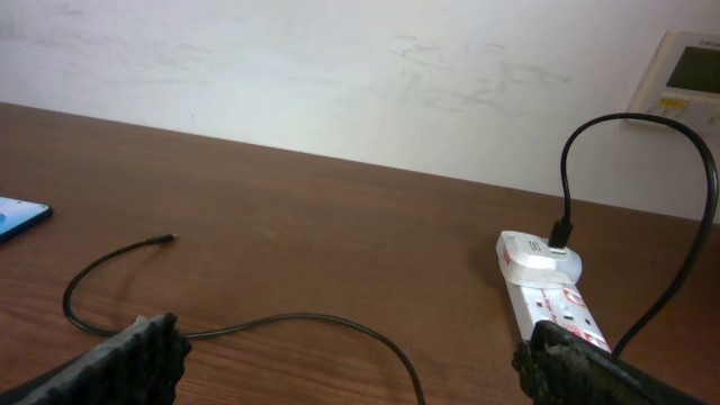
- how far away is the surface at 82,241 from the camera in this shot
- around 36.7 centimeters
- In this picture, how far from the camera is the surface at 137,287?
- around 32.3 centimeters
- Compute the depth of the surface at 622,197 in camera coordinates.
- around 60.7 centimeters
- Which would the camera see as farther away: the surface at 240,356 or the surface at 612,190?
- the surface at 612,190
